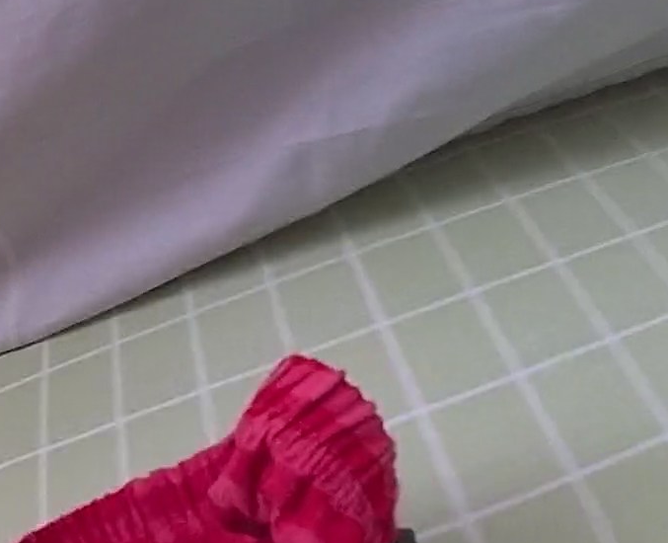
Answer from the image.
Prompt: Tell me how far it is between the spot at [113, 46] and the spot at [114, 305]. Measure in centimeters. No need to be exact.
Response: 13

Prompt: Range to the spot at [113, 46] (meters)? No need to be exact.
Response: 0.26

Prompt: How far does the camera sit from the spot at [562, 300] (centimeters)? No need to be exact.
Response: 27

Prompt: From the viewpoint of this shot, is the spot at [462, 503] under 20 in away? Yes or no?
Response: yes

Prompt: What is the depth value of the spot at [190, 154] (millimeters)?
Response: 299

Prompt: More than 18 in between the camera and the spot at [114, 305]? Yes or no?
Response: no

